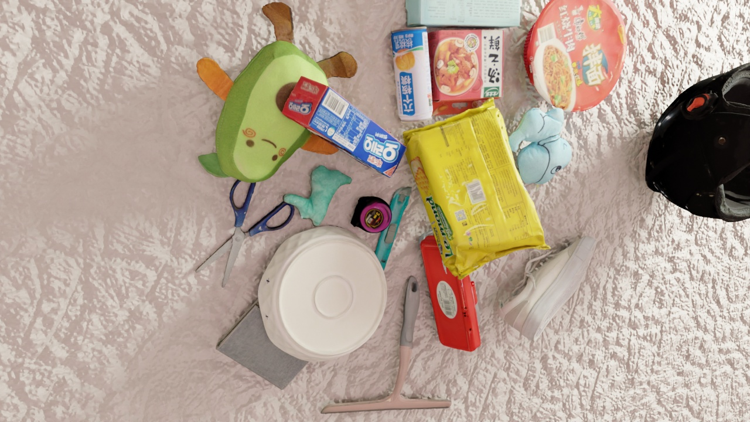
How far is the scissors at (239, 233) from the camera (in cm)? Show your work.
Opposite edges: (250, 183), (199, 271)
True size across the view: about 14.7 cm
Size in pixels = sqrt((250 - 199)^2 + (271 - 183)^2) = 102 px
Focal length: about 540 px
Distance = focal length * true size / size in pixels = 540 * 14.7 / 102 = 77.8 cm
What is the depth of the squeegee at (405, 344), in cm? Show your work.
Opposite edges: (411, 275), (411, 409)
True size across the view: about 22.5 cm
Size in pixels = 409 - 275 = 134 px
Distance = focal length * true size / size in pixels = 540 * 22.5 / 134 = 90.7 cm
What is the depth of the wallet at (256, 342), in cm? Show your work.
Opposite edges: (234, 324), (294, 377)
True size across the view: about 12.2 cm
Size in pixels = sqrt((294 - 234)^2 + (377 - 324)^2) = 80 px
Distance = focal length * true size / size in pixels = 540 * 12.2 / 80 = 82.3 cm
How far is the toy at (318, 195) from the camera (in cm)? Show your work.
Opposite edges: (338, 170), (302, 218)
True size across the view: about 8.9 cm
Size in pixels = sqrt((338 - 302)^2 + (218 - 170)^2) = 60 px
Distance = focal length * true size / size in pixels = 540 * 8.9 / 60 = 80.1 cm
